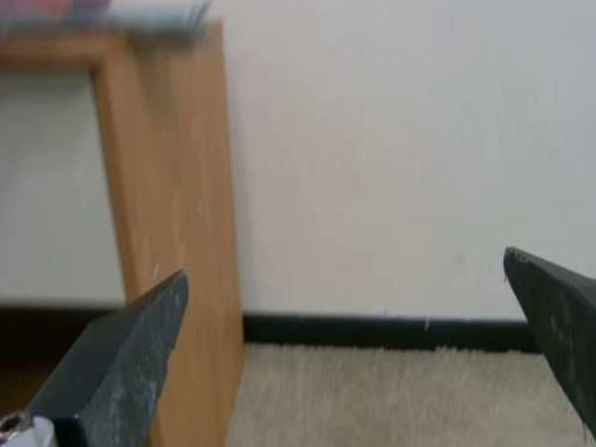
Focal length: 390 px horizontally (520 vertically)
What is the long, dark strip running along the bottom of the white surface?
It is a baseboard.

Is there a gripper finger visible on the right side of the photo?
Yes, there is.

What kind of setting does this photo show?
It shows an indoor room, with a piece of wooden furniture standing near a wall.

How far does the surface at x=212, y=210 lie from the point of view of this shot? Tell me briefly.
Around 54.0 cm.

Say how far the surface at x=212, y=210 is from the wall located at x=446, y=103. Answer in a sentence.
My estimate is 40.0 cm.

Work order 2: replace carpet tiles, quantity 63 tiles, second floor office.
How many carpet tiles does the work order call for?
The work order calls for 63 tiles.

